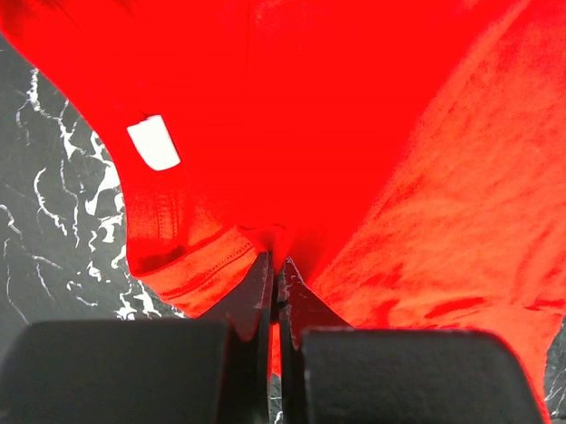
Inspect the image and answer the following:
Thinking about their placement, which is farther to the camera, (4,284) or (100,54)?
(4,284)

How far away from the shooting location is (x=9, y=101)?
0.566ft

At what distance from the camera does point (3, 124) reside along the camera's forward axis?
0.18 m

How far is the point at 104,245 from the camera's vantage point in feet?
0.69

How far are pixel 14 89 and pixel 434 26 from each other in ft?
0.70

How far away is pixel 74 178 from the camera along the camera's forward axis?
19.1cm

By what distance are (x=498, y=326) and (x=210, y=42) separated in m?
0.29

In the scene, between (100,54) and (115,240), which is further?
(115,240)

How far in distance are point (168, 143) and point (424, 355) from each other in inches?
6.83

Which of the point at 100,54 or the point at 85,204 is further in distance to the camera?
the point at 85,204

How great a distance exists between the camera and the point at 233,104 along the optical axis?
184mm

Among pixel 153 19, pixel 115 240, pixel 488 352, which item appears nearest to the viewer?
pixel 488 352

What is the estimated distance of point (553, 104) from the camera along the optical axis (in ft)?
0.68

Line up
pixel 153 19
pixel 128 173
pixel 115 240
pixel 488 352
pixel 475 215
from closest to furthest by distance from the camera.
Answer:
pixel 488 352 → pixel 153 19 → pixel 128 173 → pixel 115 240 → pixel 475 215

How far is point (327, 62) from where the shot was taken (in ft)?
0.61

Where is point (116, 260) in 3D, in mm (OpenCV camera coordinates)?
(-102, 30, 215)

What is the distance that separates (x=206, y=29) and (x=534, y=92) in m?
0.19

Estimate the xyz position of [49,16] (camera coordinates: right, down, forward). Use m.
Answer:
(-0.105, -0.088, 0.158)

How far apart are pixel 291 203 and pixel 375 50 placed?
0.10 metres

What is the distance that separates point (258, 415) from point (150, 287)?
176mm

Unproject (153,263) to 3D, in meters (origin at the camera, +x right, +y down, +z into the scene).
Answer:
(-0.075, 0.030, 0.204)

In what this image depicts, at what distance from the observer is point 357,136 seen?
204 millimetres

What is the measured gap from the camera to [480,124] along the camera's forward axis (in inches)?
8.13
